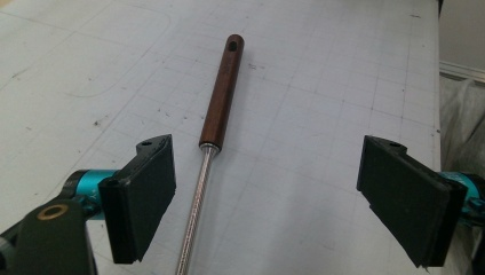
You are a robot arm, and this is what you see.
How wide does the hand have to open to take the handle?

15 millimeters.

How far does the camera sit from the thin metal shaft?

179 millimeters.

